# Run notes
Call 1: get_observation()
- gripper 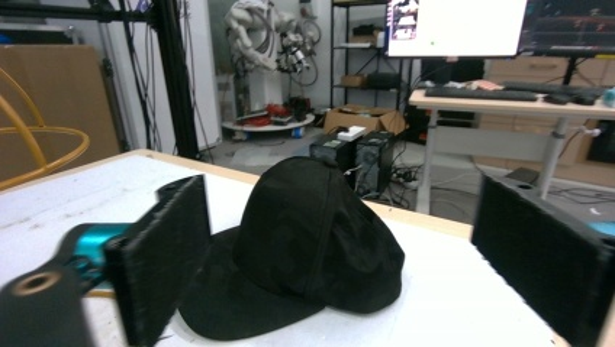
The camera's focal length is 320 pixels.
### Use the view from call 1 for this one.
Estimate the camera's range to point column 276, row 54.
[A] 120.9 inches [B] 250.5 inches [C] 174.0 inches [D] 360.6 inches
[A]

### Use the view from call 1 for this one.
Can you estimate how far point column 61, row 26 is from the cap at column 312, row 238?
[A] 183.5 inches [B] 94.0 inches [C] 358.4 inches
[B]

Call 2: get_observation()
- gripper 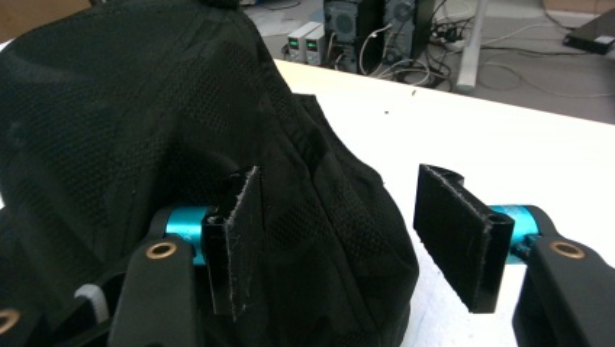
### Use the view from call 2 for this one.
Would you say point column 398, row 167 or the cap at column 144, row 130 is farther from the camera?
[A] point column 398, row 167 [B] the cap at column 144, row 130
[A]

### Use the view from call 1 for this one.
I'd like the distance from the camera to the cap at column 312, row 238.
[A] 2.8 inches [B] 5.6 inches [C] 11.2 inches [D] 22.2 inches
[C]

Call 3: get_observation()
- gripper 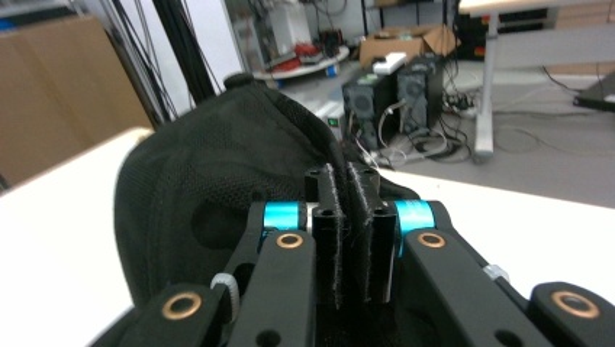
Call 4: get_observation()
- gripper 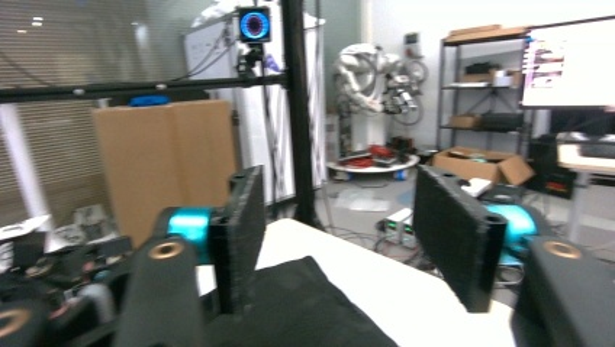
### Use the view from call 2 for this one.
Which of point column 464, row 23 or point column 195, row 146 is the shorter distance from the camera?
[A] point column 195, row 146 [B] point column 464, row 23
[A]

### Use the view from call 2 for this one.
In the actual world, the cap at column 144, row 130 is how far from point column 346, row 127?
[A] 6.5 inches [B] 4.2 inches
[A]

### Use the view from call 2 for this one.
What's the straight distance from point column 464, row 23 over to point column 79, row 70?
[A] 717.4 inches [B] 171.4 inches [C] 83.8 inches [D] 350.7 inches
[C]

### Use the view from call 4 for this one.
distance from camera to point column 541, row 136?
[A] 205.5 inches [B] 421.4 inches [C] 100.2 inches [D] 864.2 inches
[C]

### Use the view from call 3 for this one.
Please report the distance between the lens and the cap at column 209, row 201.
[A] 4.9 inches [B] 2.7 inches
[A]

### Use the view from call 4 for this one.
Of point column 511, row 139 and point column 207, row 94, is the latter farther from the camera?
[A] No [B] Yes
[A]

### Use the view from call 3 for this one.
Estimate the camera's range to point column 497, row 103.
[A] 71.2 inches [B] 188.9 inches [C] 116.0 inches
[A]

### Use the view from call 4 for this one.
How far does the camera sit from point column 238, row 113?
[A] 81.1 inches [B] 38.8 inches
[A]

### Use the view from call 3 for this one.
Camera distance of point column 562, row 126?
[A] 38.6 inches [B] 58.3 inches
[B]

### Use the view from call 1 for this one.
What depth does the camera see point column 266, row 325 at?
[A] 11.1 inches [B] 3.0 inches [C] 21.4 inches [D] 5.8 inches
[A]

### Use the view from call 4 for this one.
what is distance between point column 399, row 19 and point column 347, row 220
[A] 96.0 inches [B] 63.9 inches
[A]

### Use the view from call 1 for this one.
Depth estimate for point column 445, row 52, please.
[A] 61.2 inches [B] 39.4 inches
[A]

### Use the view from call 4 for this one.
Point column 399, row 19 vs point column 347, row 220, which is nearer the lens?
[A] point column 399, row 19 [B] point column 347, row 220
[B]

